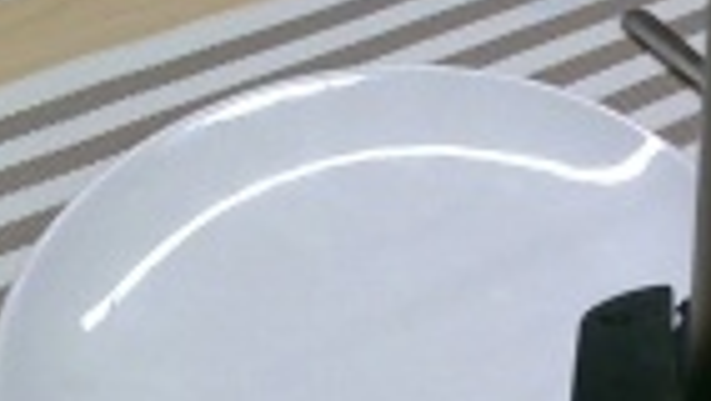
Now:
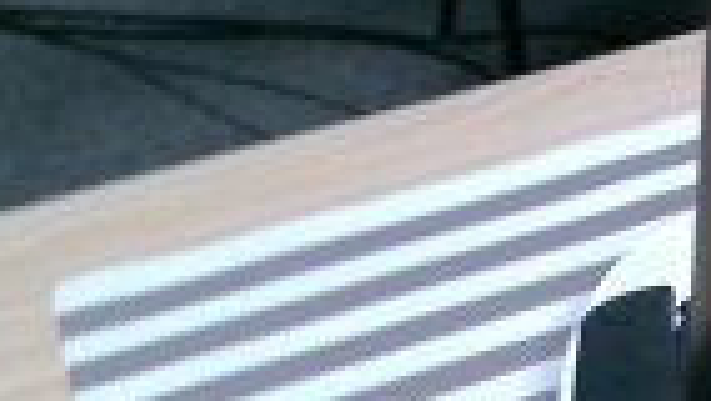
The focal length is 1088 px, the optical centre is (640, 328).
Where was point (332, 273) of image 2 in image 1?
out of view
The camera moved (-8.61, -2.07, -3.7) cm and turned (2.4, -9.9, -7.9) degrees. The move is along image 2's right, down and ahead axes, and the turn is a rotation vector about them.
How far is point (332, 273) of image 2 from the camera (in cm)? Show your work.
In image 1: out of view, so can't triangulate
Estimated depth ~ 37.3 cm
